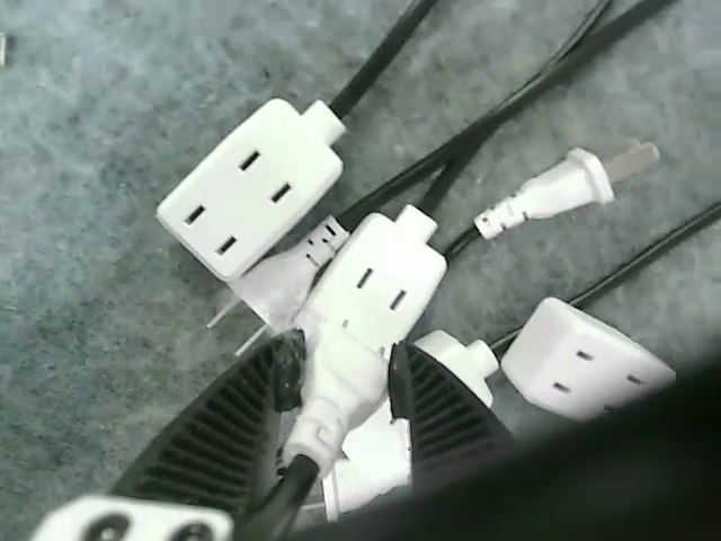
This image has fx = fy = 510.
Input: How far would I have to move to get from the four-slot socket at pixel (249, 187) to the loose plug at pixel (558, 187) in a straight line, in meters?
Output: Approx. 0.089 metres
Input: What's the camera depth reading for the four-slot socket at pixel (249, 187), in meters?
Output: Approx. 0.142 metres
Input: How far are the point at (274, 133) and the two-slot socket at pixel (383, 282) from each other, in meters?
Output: Approx. 0.053 metres
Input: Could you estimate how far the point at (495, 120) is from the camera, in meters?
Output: Approx. 0.155 metres
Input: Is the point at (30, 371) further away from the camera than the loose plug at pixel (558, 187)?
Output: Yep
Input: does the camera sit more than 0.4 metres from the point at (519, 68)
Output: Nope
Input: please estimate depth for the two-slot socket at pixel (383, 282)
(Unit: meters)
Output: Approx. 0.152 metres
